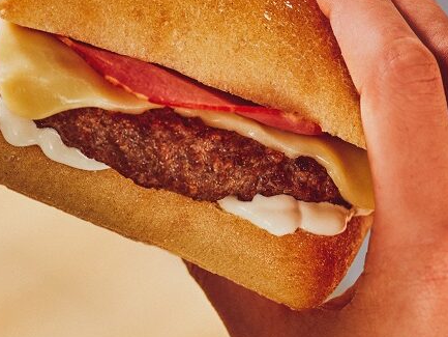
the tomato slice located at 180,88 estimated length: 6.6 centimetres
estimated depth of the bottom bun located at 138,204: 42.9 centimetres
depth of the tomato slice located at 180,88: 41.6 centimetres
